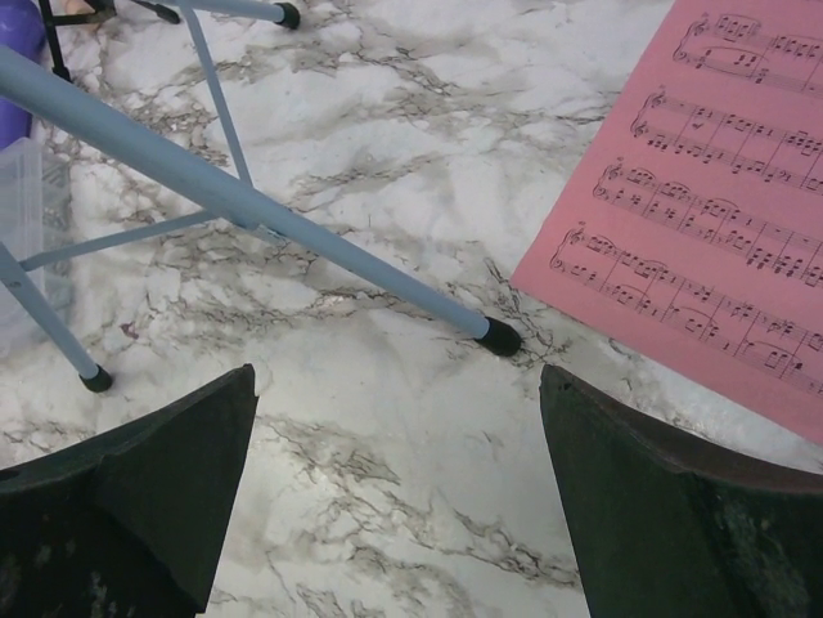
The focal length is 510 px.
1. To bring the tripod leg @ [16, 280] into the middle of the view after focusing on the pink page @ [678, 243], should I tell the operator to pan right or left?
left
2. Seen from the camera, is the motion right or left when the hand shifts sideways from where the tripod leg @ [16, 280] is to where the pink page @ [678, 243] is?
right
